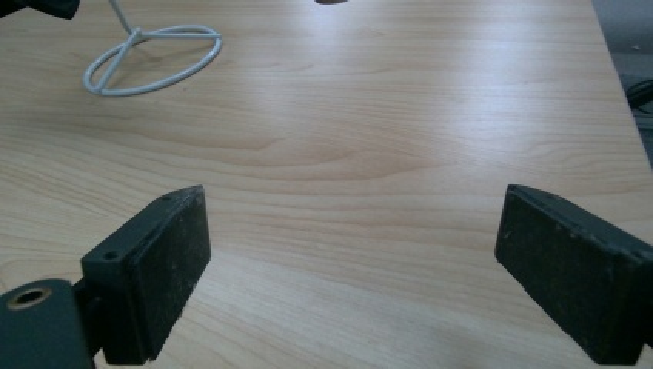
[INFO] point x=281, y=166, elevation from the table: 0.0 in
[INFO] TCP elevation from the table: 1.9 in
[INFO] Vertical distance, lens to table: 5.4 in
